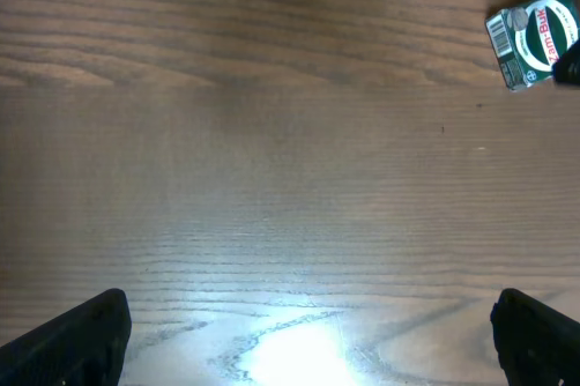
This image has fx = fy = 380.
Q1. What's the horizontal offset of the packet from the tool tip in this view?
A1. Right by 17.3 cm.

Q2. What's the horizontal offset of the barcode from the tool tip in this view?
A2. Right by 15.5 cm.

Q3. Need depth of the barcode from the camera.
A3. 30.0 cm.

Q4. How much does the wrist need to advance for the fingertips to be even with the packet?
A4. 23.6 cm.

